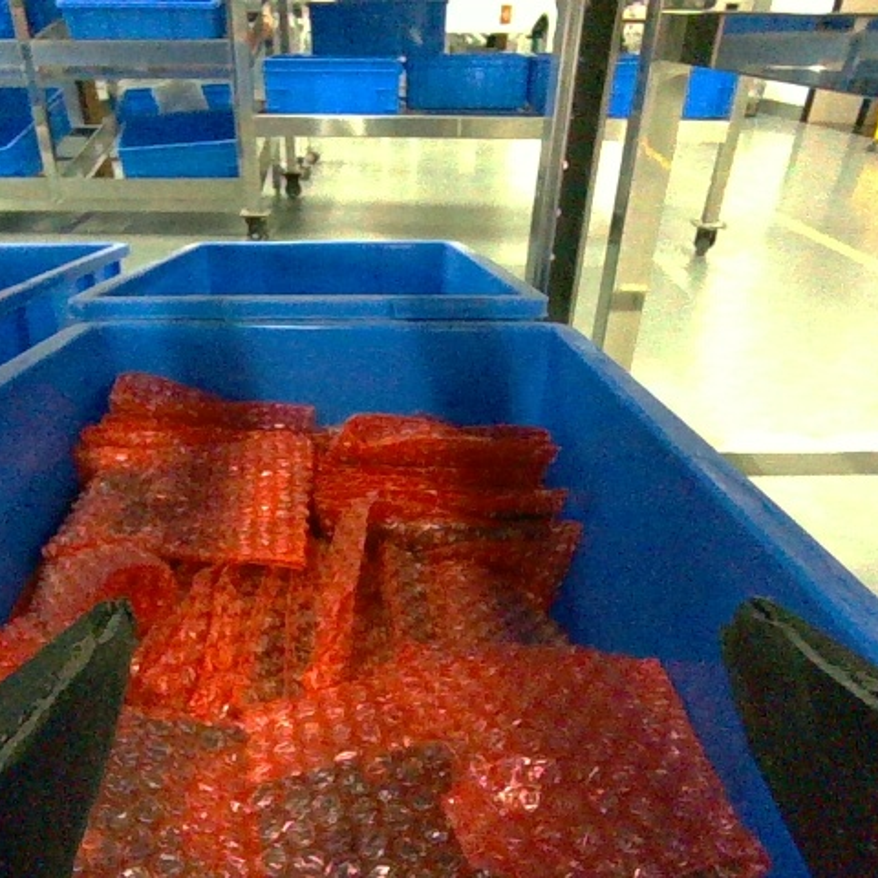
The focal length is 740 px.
1. What's the camera depth reading for the blue bin at (642, 471)? A rough figure will do. Say it as you would aloud.
thirty-three centimetres
2. How far do the fingertips need to slide left or right to match up with the blue bin at (642, 471)? A rough figure will do. Say it as you would aloud.
twelve centimetres right
